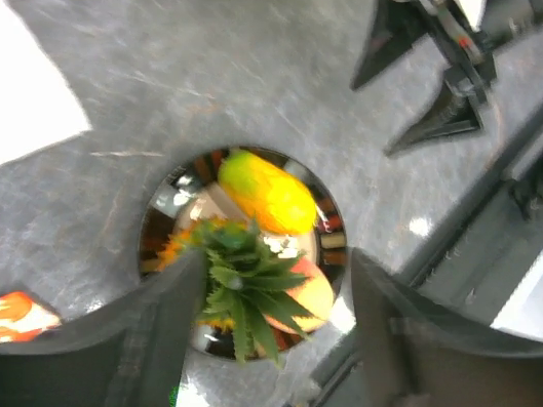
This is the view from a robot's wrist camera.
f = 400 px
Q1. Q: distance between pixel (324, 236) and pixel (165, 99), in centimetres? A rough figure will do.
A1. 23 centimetres.

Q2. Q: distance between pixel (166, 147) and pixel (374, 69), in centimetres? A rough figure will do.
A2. 22 centimetres.

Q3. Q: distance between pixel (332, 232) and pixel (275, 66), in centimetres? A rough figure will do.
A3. 21 centimetres.

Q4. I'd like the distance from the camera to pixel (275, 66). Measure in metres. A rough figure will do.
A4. 0.48 metres.

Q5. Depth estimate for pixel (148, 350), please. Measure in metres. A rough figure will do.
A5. 0.08 metres.

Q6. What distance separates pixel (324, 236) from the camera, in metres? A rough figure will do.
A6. 0.45 metres.

